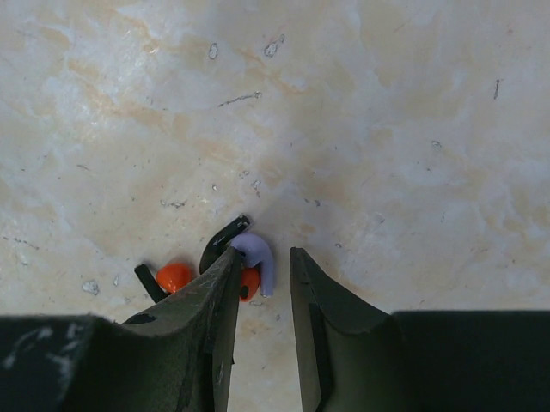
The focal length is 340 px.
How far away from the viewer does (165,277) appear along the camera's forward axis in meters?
0.153

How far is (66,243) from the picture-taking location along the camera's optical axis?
6.52 inches

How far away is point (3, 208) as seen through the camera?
0.164m

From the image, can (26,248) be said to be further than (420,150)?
Yes

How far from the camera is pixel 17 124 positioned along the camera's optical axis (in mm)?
153

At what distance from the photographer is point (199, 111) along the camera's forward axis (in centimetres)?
14.5

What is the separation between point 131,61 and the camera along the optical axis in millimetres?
143

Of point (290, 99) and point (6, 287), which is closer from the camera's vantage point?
point (290, 99)

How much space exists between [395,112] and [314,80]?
36mm

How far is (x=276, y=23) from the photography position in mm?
134

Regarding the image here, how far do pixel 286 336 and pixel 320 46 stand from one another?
0.440 feet

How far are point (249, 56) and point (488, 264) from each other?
0.139 metres

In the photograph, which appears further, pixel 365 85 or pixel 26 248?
pixel 26 248

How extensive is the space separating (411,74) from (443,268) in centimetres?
8.6

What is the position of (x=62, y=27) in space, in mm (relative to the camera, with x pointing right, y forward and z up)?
(-91, 142, 77)

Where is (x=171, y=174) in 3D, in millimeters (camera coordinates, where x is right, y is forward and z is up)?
(-47, 153, 16)

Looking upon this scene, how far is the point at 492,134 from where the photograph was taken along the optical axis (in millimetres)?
137

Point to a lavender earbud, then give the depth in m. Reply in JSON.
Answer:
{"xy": [259, 257], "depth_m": 0.151}
